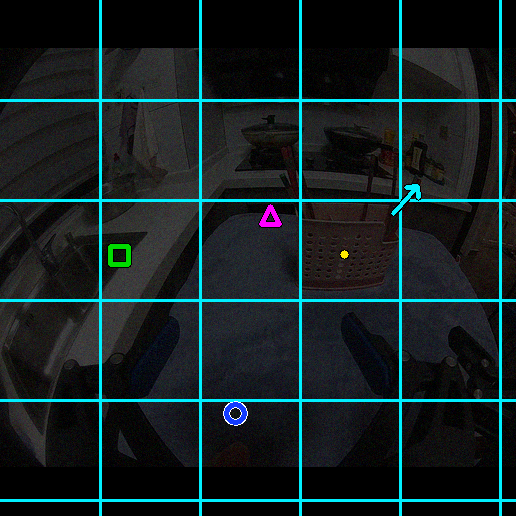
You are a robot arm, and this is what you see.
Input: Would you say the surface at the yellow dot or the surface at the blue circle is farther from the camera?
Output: surface at the yellow dot
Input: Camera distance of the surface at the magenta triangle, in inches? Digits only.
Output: 23
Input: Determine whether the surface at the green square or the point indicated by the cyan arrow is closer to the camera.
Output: point indicated by the cyan arrow
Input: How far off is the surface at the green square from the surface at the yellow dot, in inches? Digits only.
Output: 22
